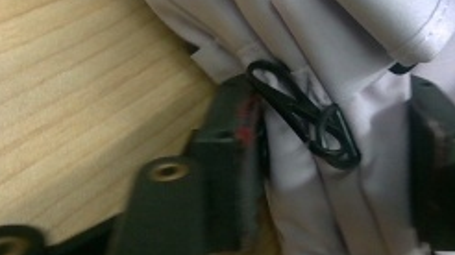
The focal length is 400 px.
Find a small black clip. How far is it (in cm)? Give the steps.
Position in the image: (317, 124)
Endpoints: (263, 61), (356, 163)
Size in pixels = √((356 − 263)² + (163 − 61)²) = 138 px
Real size ≈ 3.1 cm
Distance from the camera = focal length × real size / size in pixels = 400 × 3.1 / 138 = 9.0 cm
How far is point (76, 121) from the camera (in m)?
0.099
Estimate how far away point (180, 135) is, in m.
0.108
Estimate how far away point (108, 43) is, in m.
0.110
